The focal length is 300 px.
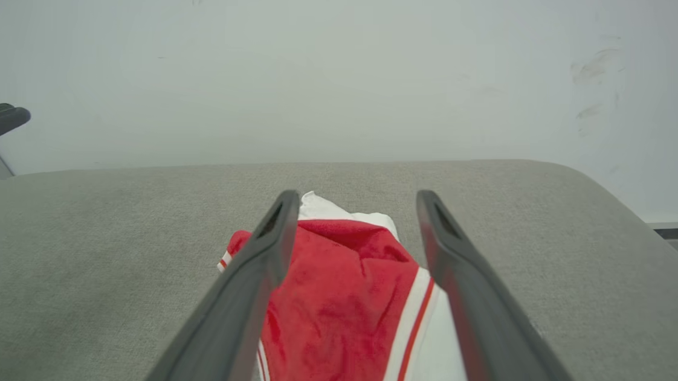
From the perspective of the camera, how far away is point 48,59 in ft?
1.95

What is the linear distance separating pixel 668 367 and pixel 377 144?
1.717 ft

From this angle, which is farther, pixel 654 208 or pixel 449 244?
pixel 654 208

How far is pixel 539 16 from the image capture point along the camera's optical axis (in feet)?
1.58

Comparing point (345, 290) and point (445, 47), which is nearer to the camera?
point (345, 290)

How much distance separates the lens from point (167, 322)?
0.848 ft

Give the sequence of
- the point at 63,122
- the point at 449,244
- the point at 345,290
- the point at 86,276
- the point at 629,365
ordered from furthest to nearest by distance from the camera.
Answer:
the point at 63,122 > the point at 86,276 > the point at 629,365 > the point at 345,290 > the point at 449,244

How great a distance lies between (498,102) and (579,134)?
8.04 inches

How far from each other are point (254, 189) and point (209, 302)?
36.8 centimetres

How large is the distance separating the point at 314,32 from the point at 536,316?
531 mm

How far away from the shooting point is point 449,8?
0.49 m

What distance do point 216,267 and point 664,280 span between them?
444 millimetres

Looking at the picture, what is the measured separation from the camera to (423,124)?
604 millimetres

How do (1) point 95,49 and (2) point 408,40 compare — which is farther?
(1) point 95,49

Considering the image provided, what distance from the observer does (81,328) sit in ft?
0.85

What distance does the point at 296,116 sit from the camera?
2.023 feet

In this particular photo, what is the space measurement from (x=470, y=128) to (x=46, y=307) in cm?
68.2

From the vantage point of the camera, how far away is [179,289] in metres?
0.29

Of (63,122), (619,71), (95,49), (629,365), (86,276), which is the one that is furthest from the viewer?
(63,122)

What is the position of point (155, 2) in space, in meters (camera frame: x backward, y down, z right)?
(-0.522, -0.338, -0.330)

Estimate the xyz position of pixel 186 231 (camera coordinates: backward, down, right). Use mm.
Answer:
(-353, 48, -178)

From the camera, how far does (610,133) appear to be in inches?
23.09

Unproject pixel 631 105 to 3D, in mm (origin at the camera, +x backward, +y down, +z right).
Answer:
(-552, -175, 603)
